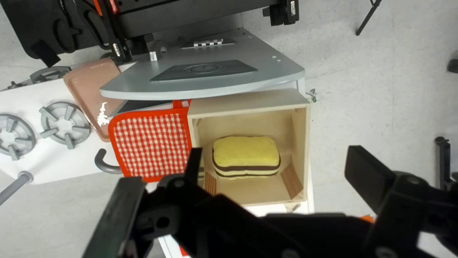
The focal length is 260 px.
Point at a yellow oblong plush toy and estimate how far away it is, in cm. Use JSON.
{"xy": [245, 155], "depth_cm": 32.1}
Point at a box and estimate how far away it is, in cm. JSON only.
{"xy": [269, 108], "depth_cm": 27.4}
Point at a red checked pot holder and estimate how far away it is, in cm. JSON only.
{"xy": [150, 138], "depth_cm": 35.0}
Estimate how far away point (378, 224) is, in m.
0.080
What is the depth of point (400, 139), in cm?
130.1
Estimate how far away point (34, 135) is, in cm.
74.8
